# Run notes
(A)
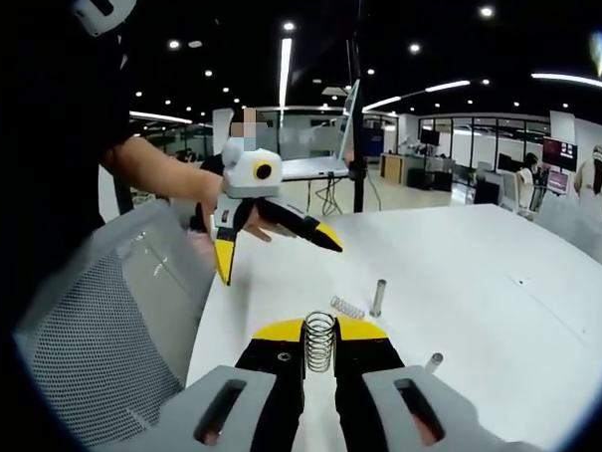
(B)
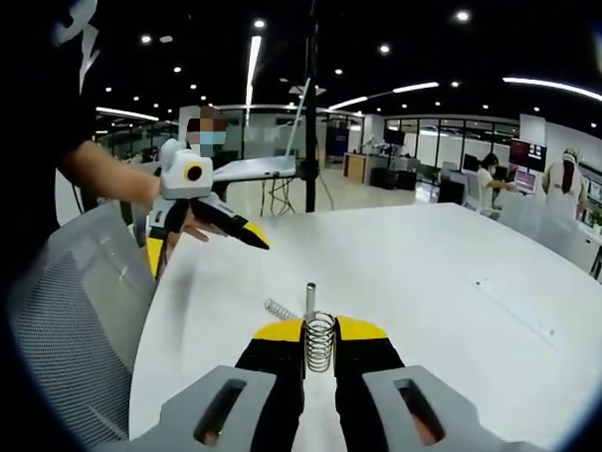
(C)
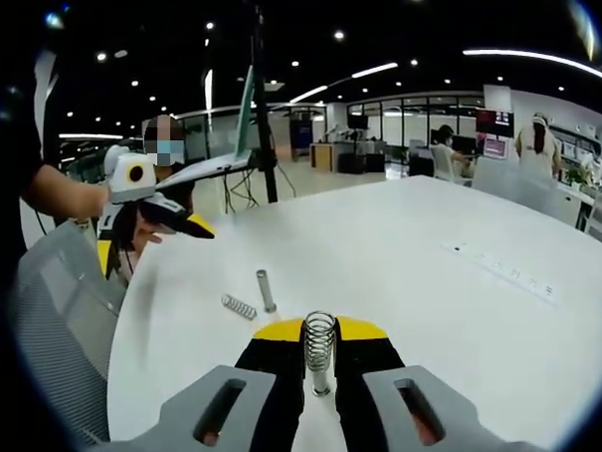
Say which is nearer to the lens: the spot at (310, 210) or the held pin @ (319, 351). the held pin @ (319, 351)
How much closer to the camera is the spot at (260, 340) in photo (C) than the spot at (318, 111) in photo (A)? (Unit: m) 4.99 m
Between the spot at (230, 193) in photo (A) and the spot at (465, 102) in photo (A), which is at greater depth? the spot at (465, 102) in photo (A)
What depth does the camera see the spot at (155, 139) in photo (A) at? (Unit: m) 4.66 m
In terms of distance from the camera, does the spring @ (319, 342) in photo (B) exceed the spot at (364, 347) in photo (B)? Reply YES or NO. YES
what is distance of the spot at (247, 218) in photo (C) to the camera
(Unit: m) 0.55 m
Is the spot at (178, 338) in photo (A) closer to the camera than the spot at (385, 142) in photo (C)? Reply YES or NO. YES
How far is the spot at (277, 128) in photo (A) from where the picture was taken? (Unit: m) 5.28 m
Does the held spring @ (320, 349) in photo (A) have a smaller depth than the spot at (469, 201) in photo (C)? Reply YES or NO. YES
